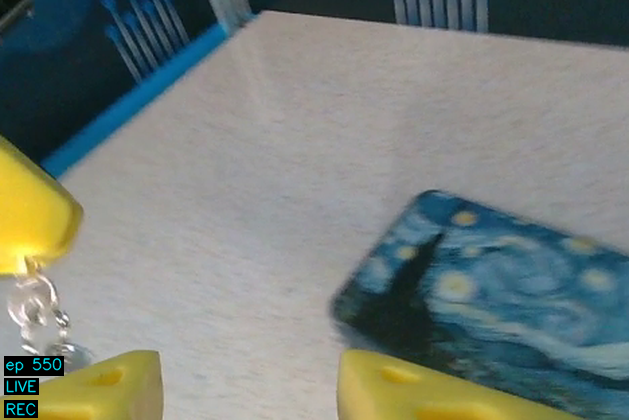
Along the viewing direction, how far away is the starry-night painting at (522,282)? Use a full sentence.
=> The starry-night painting at (522,282) appears at a camera distance of 313 mm.
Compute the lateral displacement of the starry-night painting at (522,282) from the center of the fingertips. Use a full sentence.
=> For the fingers to line up with the starry-night painting at (522,282), the hand should shift 166 mm to the right.
